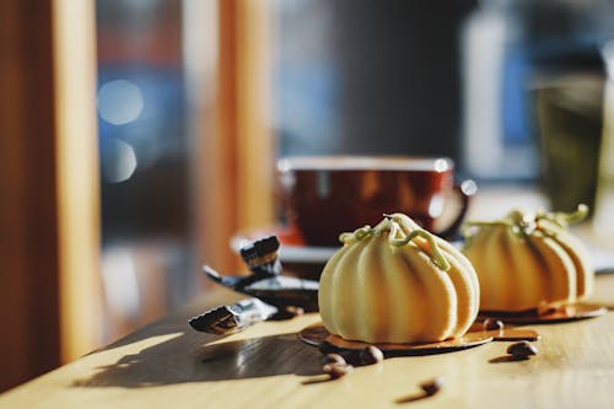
point-to-point distance the red ceramic cup at (366, 193)–pixel (289, 182) = 2.2 inches
camera distance difference pixel (289, 182) vs the second yellow mousse cake at (397, 286) = 8.9 inches
the red ceramic cup at (366, 193) depth = 31.6 inches
farther from viewpoint pixel (275, 302) vs pixel (566, 128) = Pixel (566, 128)
pixel (551, 272) depth = 26.8 inches
